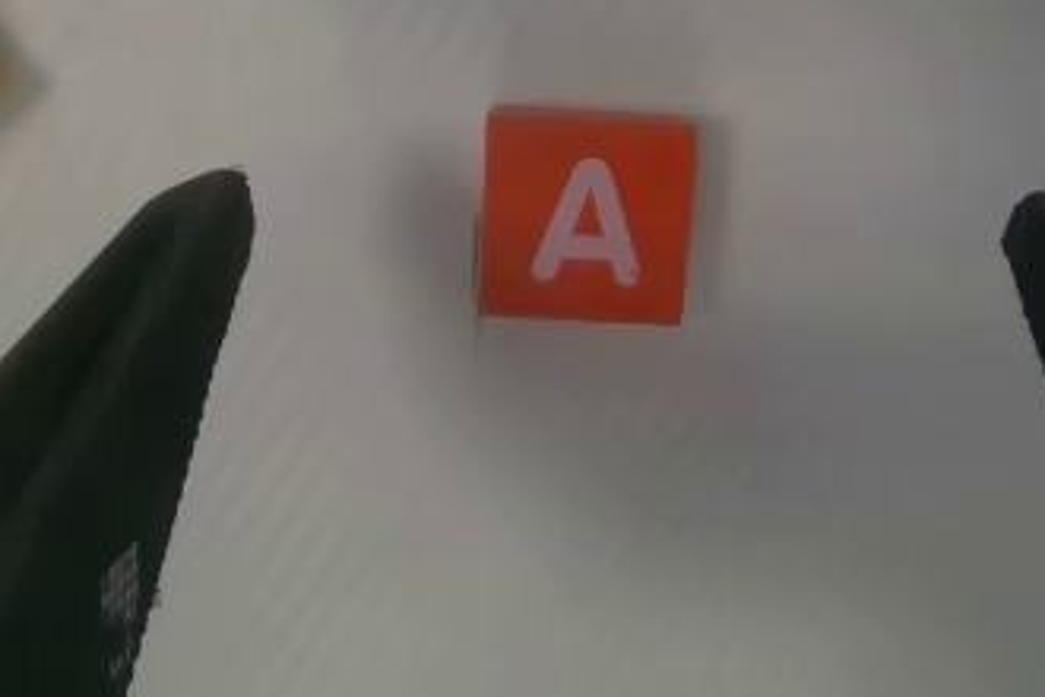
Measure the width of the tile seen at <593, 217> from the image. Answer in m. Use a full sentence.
The tile seen at <593, 217> measures 0.029 metres across.
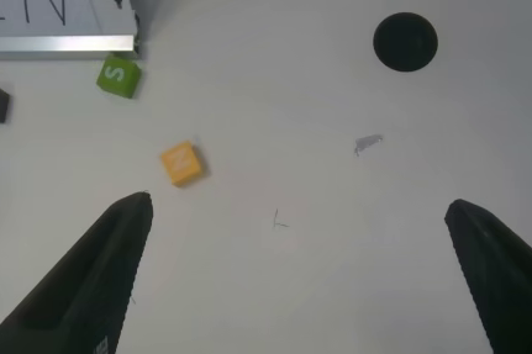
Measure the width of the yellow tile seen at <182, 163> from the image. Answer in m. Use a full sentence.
The yellow tile seen at <182, 163> measures 0.034 metres across.
